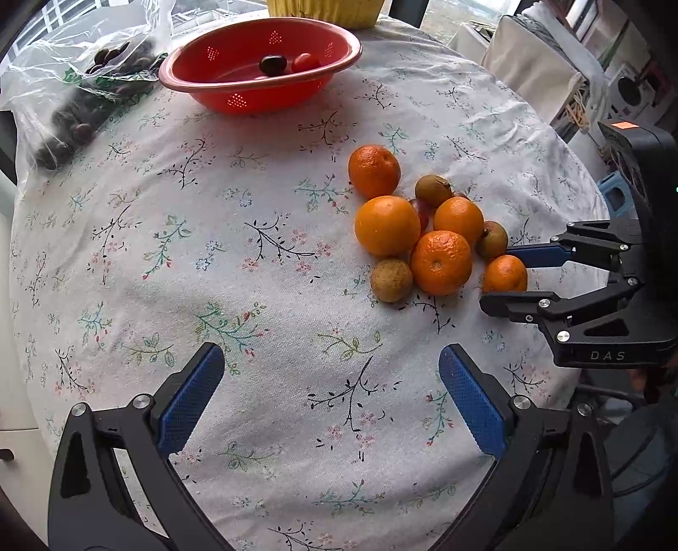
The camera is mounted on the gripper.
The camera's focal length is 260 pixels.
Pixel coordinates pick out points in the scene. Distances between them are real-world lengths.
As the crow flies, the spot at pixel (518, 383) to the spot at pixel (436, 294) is 11.0 cm.
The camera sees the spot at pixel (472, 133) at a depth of 23.3 cm.
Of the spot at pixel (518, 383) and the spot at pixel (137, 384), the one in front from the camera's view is the spot at pixel (137, 384).
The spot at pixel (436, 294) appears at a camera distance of 14.9 cm.
